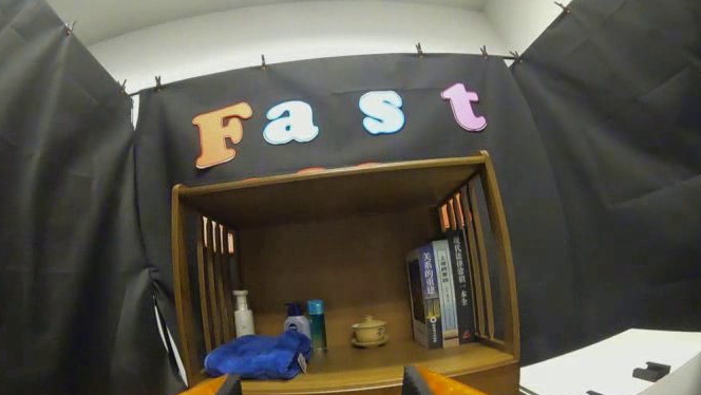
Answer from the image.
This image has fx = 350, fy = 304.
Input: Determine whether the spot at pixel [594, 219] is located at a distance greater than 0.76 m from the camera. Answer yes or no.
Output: yes
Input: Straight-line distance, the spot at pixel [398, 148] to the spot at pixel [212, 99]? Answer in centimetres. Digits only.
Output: 105.5
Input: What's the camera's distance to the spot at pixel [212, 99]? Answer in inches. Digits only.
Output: 69.2
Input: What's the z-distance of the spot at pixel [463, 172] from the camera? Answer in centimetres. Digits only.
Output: 68.4
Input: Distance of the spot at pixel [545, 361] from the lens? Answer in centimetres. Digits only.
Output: 72.8
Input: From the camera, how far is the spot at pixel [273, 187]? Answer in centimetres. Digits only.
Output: 65.0
